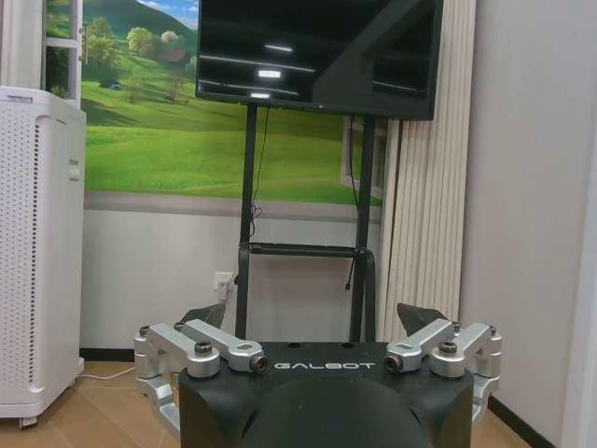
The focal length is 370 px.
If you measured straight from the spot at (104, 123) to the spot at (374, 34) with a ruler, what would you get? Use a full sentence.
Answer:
The Euclidean distance from the spot at (104, 123) to the spot at (374, 34) measures 1.18 meters.
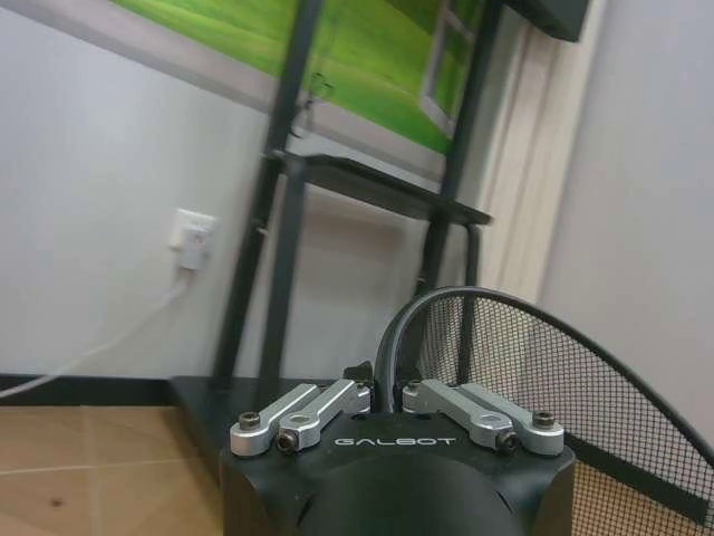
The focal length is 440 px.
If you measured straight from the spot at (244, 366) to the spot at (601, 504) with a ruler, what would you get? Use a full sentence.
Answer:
The Euclidean distance from the spot at (244, 366) to the spot at (601, 504) measures 0.90 meters.
